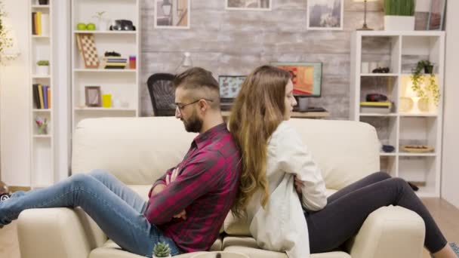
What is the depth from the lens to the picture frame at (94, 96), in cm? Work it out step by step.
Edges: (93, 86), (93, 107)
Actual size across the line of sight ≈ 22.7 cm
Size in the image = 107 - 86 = 21 px
Focal length ≈ 640 px
Depth = focal length × actual size / size in the image = 640 × 22.7 / 21 = 691.8 cm
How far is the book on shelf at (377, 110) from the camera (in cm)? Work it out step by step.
Edges: (360, 109), (390, 110)
Actual size across the line of sight ≈ 31.8 cm
Size in the image = √((390 - 360)² + (110 - 109)²) = 30 px
Depth = focal length × actual size / size in the image = 640 × 31.8 / 30 = 678.4 cm
